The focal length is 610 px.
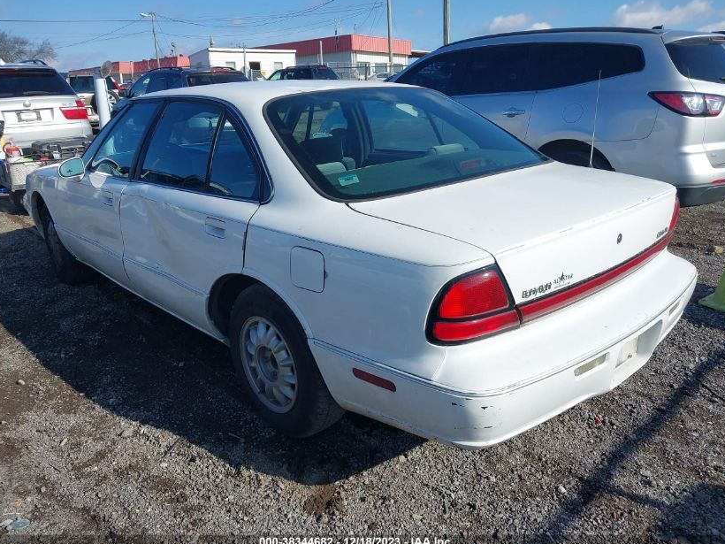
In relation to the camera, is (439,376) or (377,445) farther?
(377,445)

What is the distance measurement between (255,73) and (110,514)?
3078cm

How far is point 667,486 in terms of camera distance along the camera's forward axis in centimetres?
253

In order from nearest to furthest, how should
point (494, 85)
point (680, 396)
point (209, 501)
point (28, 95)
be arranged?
point (209, 501)
point (680, 396)
point (494, 85)
point (28, 95)

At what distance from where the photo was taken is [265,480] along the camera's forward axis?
2.69 meters

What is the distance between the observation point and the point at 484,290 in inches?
80.6

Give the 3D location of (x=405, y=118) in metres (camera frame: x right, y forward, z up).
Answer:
(0.24, 3.41, 0.86)

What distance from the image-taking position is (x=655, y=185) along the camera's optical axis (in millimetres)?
2906

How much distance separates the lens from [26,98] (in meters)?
8.98

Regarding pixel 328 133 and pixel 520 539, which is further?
pixel 328 133

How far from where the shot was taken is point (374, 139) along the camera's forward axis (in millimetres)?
3293

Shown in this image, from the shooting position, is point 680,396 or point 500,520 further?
point 680,396

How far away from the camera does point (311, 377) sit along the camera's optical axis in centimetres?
260

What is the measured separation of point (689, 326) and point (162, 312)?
367cm

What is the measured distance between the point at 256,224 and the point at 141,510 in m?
1.31

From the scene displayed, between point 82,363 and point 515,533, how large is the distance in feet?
9.29

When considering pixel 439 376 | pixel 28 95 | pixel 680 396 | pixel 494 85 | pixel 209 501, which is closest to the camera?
pixel 439 376

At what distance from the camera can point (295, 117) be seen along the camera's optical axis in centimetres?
301

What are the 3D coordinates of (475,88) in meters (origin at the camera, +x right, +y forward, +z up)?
(1.22, 6.53, 1.98)

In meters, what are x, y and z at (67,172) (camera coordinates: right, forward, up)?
(-2.04, 4.17, 0.69)

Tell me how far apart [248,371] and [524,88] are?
14.5ft

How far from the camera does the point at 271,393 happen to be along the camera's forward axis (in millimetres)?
2986

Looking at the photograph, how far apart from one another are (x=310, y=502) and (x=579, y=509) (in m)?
1.09
